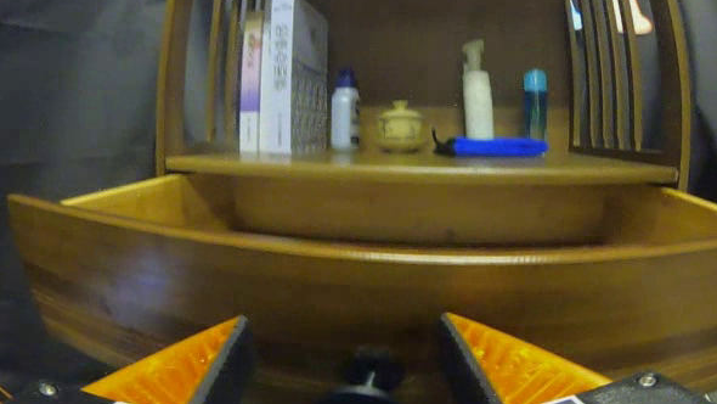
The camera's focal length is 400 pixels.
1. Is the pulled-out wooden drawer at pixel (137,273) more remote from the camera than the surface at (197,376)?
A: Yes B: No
A
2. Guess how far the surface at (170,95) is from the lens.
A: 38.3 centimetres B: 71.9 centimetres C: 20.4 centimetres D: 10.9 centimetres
A
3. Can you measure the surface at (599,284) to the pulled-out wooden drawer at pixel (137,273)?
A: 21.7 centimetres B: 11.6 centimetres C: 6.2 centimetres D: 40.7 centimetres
A
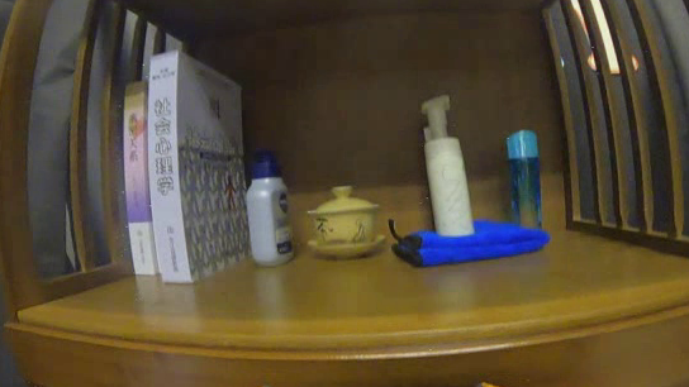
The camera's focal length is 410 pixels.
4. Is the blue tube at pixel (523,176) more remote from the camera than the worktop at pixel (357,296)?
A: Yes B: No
A
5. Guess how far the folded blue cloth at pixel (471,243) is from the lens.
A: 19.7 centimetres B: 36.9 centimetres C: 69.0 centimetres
B
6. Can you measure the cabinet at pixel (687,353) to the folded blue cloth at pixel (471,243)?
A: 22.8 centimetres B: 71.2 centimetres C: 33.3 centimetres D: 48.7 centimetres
A
